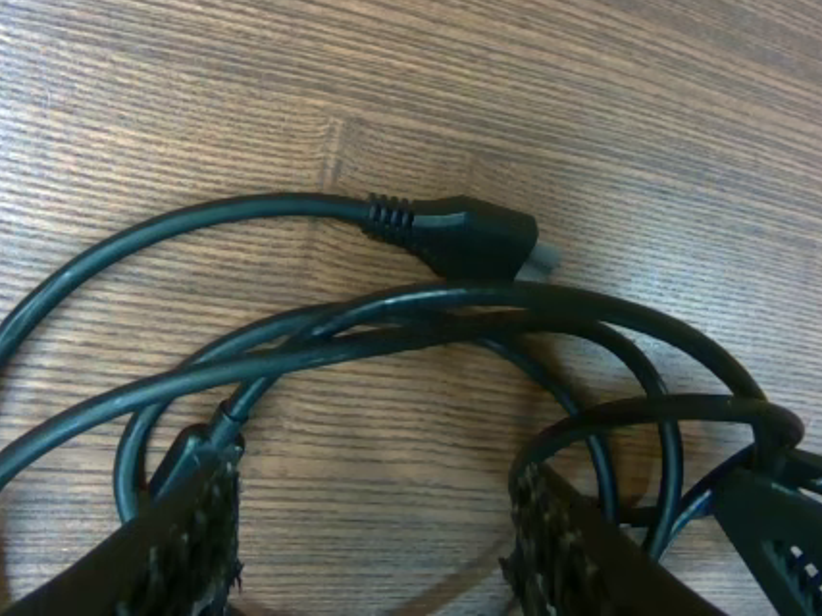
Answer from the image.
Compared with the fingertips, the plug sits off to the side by 22 millimetres right.
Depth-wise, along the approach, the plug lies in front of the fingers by 73 millimetres.
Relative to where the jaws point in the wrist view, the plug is 11 millimetres up.
